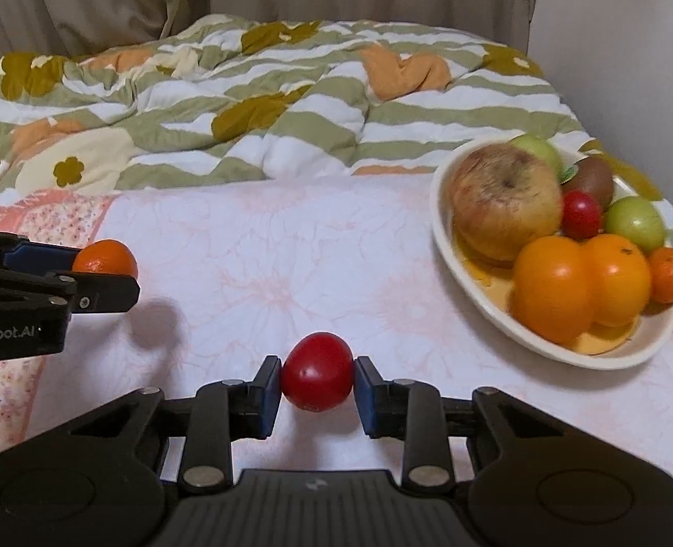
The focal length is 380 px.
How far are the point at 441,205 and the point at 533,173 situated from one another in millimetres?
63

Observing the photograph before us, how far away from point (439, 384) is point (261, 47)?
1008 millimetres

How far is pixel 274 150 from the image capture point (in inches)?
21.50

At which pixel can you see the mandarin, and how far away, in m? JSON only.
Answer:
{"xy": [105, 259], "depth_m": 0.164}

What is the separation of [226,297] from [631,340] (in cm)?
26.6

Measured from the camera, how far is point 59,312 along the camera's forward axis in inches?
3.87

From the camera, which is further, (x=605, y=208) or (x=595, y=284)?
(x=605, y=208)

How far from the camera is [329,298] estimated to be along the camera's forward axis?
0.762 ft

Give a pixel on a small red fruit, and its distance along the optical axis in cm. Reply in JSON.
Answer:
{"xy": [317, 372], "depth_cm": 13.1}

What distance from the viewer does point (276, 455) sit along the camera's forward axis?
177mm

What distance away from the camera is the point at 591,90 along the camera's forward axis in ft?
2.534

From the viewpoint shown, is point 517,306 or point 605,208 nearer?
point 517,306

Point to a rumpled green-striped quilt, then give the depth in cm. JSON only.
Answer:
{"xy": [233, 111], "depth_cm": 66.6}

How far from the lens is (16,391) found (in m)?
0.188

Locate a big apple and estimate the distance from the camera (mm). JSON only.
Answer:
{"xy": [505, 202], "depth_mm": 198}

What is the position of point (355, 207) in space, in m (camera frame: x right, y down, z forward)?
(0.014, -0.048, 0.277)

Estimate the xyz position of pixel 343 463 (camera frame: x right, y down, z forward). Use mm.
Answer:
(5, 94, 175)

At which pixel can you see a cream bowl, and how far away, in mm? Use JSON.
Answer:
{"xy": [464, 277], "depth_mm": 198}

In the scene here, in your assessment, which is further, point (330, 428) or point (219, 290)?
point (219, 290)

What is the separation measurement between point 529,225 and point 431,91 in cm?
66.0

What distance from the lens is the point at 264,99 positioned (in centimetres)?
68.0

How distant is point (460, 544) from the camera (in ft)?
0.135
